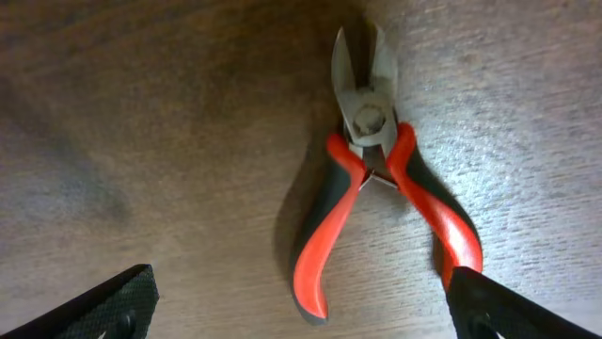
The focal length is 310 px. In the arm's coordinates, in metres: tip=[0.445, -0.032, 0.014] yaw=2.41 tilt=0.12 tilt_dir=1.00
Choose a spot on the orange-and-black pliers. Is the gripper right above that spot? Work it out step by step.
Orange-and-black pliers: at (372, 128)
Going straight down, the gripper lands at: (297, 255)
Error right in the image ≈ 0.019 m
Error up in the image ≈ 0.046 m
Image right, in the arm's axes = (cos(yaw), sin(yaw)) = (cos(2.41), sin(2.41)) = (-0.744, 0.668)
Image up, in the arm's axes = (-sin(yaw), cos(yaw)) = (-0.668, -0.744)
Move = error right × image right + error up × image up = 0.019 × (-0.744, 0.668) + 0.046 × (-0.668, -0.744) = (-0.045, -0.022) m
Target = tip + move = (0.445, -0.032) + (-0.045, -0.022) = (0.400, -0.054) m
Distance to move = √((-0.045)² + (-0.022)²) = 0.050 m
Lined up (within 0.02 m)? 0.050 ≥ 0.02, so no
